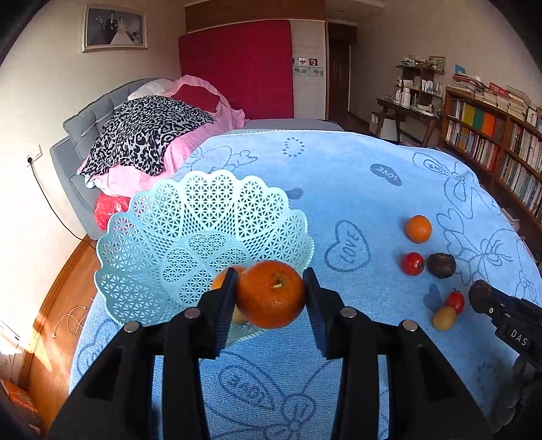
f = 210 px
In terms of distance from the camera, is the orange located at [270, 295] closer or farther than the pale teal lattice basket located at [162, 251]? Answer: closer
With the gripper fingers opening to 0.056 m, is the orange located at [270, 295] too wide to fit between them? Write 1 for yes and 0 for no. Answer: 0
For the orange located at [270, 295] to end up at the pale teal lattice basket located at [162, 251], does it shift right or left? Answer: left
